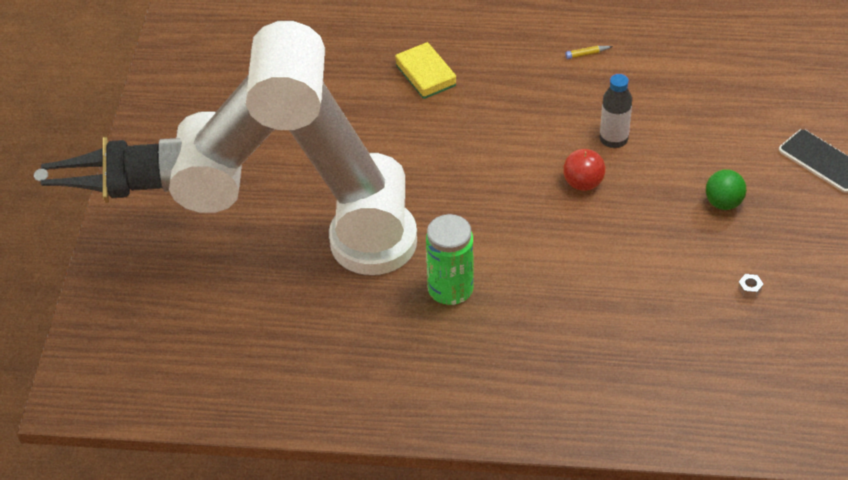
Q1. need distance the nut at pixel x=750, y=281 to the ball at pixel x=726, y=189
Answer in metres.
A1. 0.16

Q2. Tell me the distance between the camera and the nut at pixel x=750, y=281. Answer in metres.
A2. 2.48

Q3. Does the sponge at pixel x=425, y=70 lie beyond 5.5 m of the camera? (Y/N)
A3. N

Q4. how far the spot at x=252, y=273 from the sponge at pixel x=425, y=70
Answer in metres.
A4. 0.52

